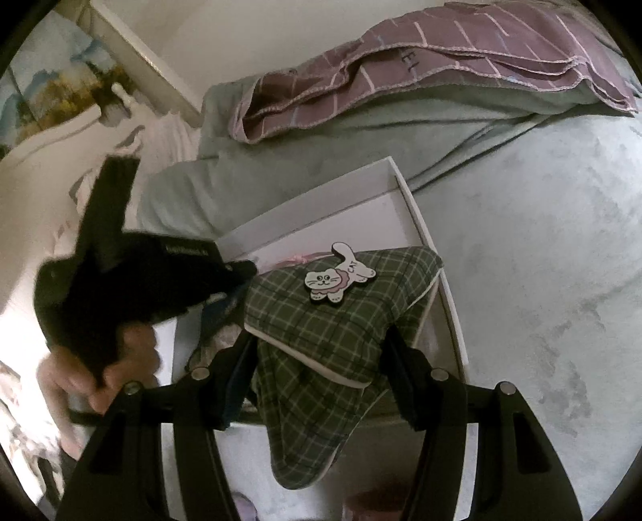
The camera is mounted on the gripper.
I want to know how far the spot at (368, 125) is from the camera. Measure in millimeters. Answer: Close to 187 millimeters.
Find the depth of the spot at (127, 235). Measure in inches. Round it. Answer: Somewhere near 4 inches.
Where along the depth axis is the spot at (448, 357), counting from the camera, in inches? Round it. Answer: It's 5 inches away.
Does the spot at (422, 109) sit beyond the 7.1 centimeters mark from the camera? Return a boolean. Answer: true
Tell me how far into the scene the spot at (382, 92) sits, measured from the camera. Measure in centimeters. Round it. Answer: Estimated at 16 centimeters.
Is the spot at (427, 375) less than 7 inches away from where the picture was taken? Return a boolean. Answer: true
